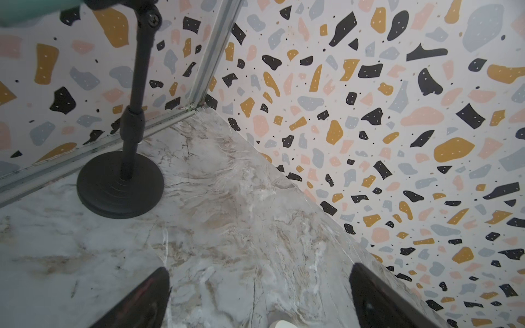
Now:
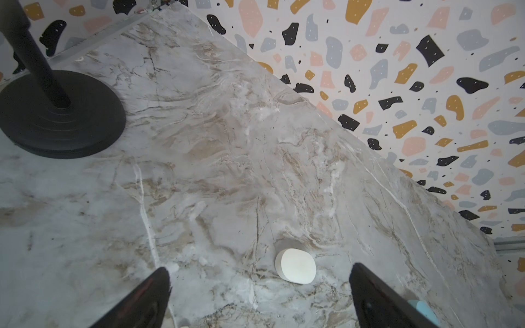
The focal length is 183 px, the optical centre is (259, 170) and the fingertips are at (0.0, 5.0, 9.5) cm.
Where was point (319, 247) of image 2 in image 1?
[305, 322]
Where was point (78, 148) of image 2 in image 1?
[127, 212]
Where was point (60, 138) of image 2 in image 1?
[118, 202]
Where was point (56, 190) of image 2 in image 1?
[103, 244]
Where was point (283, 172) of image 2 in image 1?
[277, 247]
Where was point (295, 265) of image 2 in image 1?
out of view
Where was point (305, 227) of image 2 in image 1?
[293, 301]
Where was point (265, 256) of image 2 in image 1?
[259, 326]
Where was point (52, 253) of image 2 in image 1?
[89, 302]
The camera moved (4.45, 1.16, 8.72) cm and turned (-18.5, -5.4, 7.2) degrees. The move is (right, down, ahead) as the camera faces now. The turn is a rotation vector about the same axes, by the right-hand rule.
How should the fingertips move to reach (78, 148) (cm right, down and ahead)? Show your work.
In image 1: (127, 212)
Lens distortion: small
Corrected for the turn = (127, 212) rotated by (18.5, 5.4, -7.2) degrees = (157, 165)
Shift in x = 157 − 78 = 79 px
Pixels from centre = 157 − 259 = -102 px
Depth = (focal length × move right − pixels from centre × move ahead) / shift = (183 × 4.45 − (-102) × 8.72) / 79 = (814.35 − (-889.44)) / 79 = 1703.79 / 79 = 21.6 cm
Right of the camera ≈ -21.4 cm
Down from the camera ≈ -2.4 cm
From the fingertips = (right, down, depth) − fingertips = (-21.4, -2.4, 21.6) − (0.0, 5.0, 9.5) = (-21.4, -7.4, 12.1) cm
Between the fingers? no
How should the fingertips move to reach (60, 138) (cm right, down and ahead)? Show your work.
In image 1: (118, 202)
Lens distortion: small
Corrected for the turn = (118, 202) rotated by (18.5, 5.4, -7.2) degrees = (147, 157)
Shift in x = 147 − 60 = 87 px
Pixels from centre = 147 − 259 = -112 px
Depth = (focal length × move right − pixels from centre × move ahead) / shift = (183 × 4.45 − (-112) × 8.72) / 87 = (814.35 − (-976.64)) / 87 = 1790.99 / 87 = 20.6 cm
Right of the camera = (x − centre x) × depth / focal length = (60 − 259) × 20.6 / 183 = -22.4 cm
Down from the camera = (y − centre y) × depth / focal length = (138 − 170) × 20.6 / 183 = -3.6 cm
From the fingertips = (right, down, depth) − fingertips = (-22.4, -3.6, 20.6) − (0.0, 5.0, 9.5) = (-22.4, -8.6, 11.1) cm
Between the fingers? no
